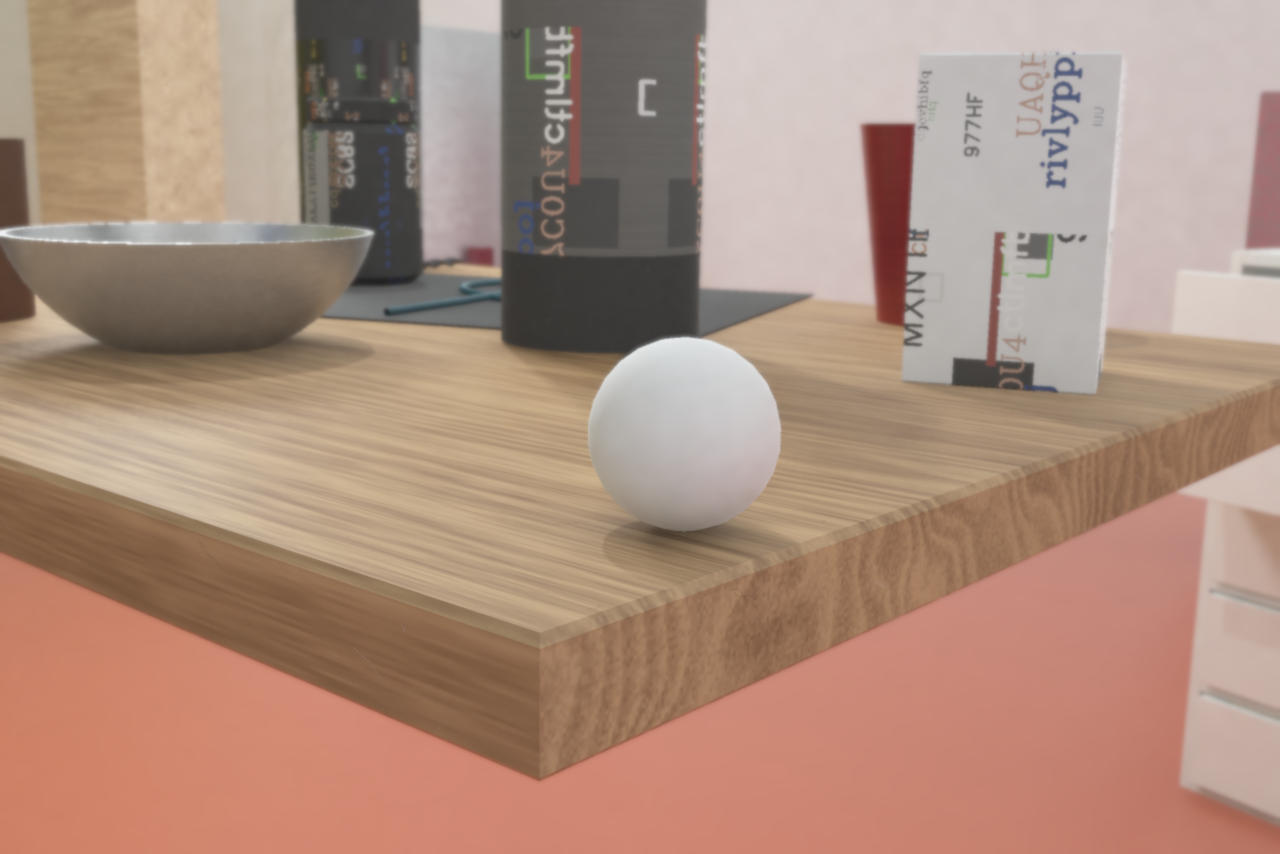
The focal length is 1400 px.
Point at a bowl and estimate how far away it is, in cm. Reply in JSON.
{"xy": [187, 280], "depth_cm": 53.1}
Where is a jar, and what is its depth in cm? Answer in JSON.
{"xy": [368, 180], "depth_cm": 82.4}
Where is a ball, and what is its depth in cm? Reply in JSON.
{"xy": [684, 434], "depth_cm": 29.5}
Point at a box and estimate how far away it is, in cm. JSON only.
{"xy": [1012, 219], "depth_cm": 50.8}
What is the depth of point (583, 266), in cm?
57.6
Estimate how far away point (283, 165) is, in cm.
357.8
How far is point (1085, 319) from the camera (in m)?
0.51
